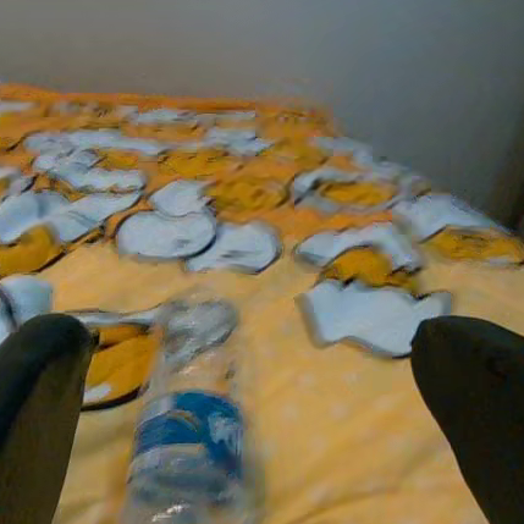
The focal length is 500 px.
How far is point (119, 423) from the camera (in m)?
0.284
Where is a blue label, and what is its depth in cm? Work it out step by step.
Pixel: (196, 422)
Edge pixels: (138, 427), (242, 437)
Apparent size = √((242 − 138)² + (437 − 427)²) = 104 px
Actual size ≈ 5.2 cm
Depth = focal length × actual size / apparent size = 500 × 5.2 / 104 = 25.0 cm
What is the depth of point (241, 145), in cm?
87.7
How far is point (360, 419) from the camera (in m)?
0.300
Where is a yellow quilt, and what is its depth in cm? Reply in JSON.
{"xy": [127, 200], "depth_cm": 61.2}
